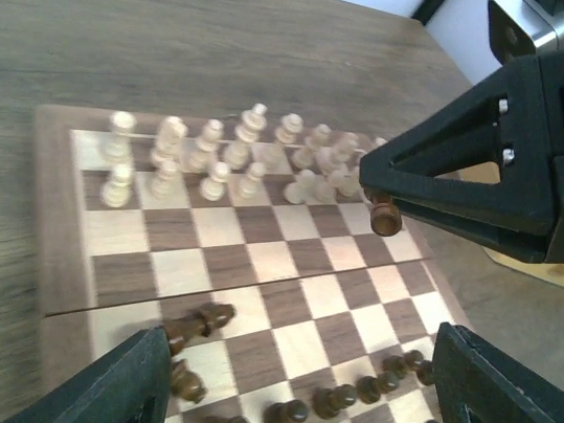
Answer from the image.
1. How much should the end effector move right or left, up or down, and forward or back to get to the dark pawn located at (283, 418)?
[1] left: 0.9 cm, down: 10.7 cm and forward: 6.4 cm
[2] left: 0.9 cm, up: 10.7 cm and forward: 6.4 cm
1
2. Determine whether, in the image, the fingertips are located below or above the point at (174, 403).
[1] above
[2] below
1
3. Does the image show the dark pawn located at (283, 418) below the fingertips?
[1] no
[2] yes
2
